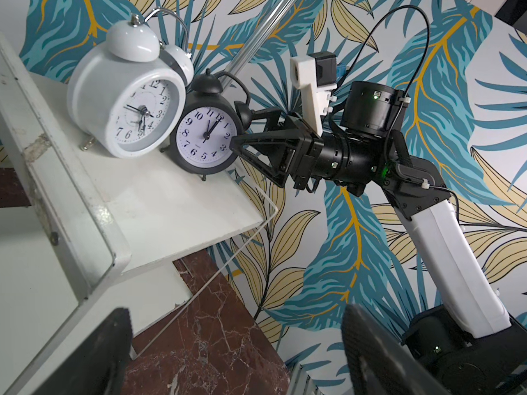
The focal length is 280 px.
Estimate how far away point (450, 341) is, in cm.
38.3
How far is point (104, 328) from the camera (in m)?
0.080
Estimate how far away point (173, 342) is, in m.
0.556
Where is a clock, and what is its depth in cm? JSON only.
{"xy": [131, 76], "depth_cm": 19.4}
